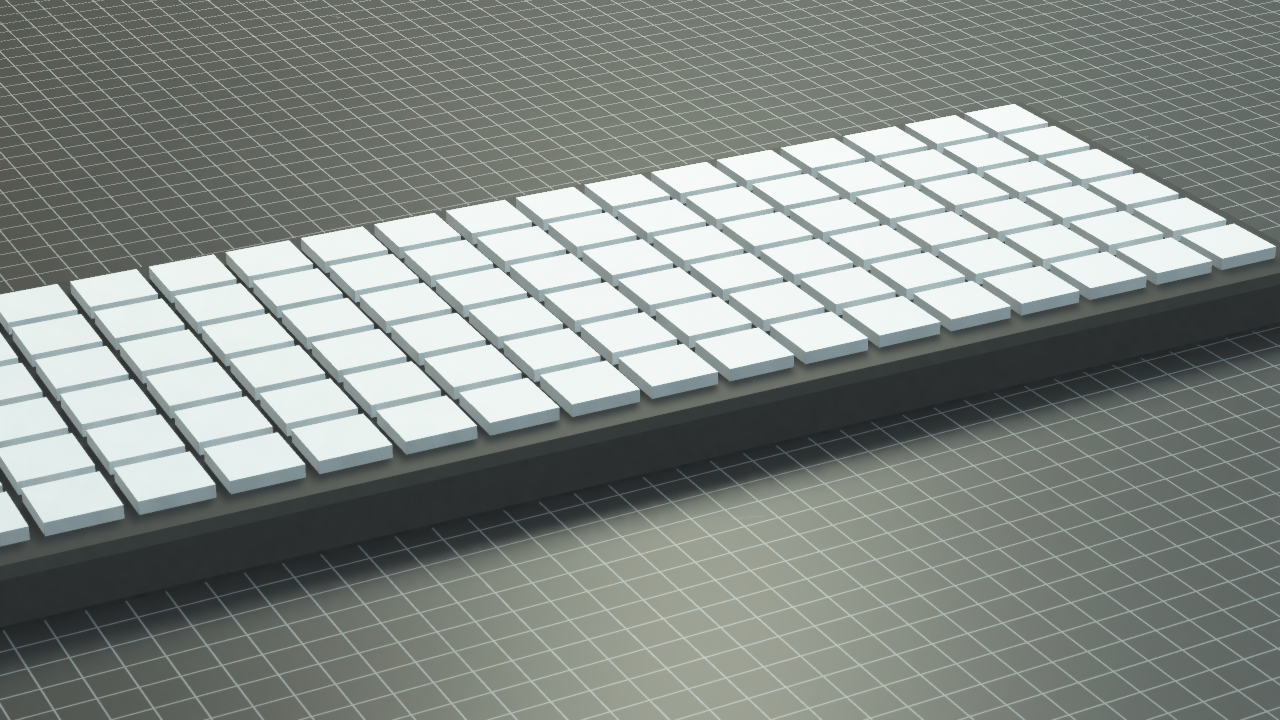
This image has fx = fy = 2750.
Which one's further back, pixel [967, 574] or pixel [401, 276]? -> pixel [401, 276]
Which one's further back, the keyboard at pixel [578, 343] or pixel [1195, 185]? -> pixel [1195, 185]
Which one's further back, pixel [80, 310] or pixel [590, 169]? -> pixel [590, 169]
Which one's further back, pixel [997, 326] or pixel [761, 78]? -> pixel [761, 78]
How far is pixel [1195, 185] located from the keyboard at pixel [578, 343] (cm)? Leave out the unit. -> 21.3
